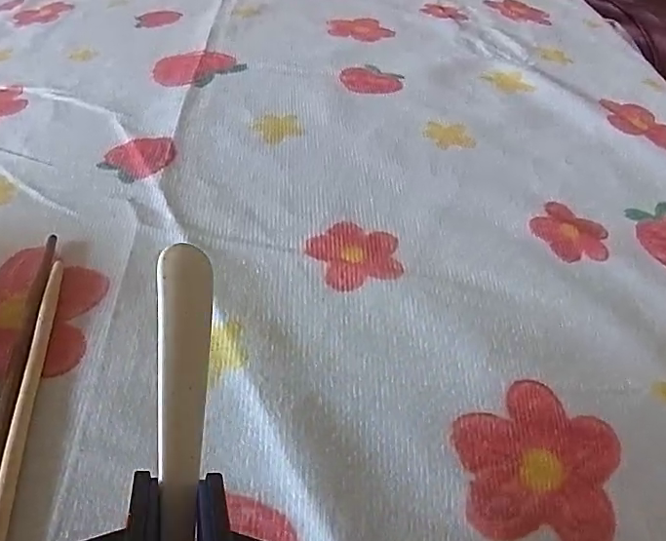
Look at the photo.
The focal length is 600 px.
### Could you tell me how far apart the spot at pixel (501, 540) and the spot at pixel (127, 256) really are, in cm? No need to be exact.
Best guess: 16 centimeters.

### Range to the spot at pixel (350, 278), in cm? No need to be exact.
It's 21 centimeters away.

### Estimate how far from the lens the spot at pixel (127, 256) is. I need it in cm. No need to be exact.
It's 21 centimeters away.

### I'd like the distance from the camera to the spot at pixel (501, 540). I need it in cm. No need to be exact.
14 centimeters from the camera.

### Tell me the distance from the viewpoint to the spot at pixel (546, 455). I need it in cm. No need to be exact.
Maybe 16 centimeters.

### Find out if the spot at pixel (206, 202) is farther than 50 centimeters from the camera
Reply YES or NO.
NO

